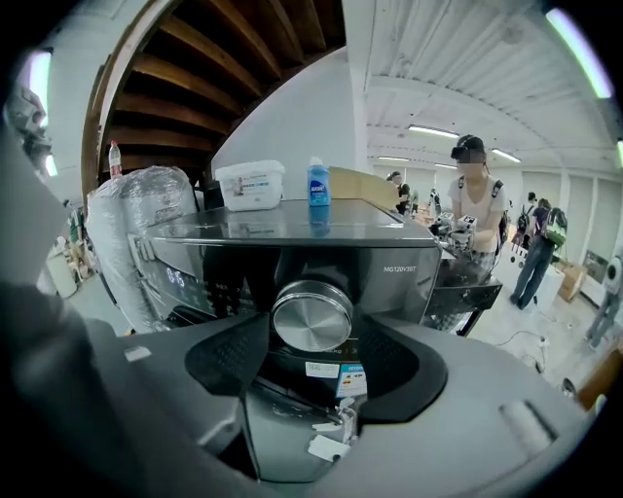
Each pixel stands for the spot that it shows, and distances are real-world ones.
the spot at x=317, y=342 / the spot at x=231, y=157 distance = 197 centimetres
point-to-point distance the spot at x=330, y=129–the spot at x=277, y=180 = 135 centimetres
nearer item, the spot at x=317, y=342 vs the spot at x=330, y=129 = the spot at x=317, y=342
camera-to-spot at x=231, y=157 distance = 143 centimetres
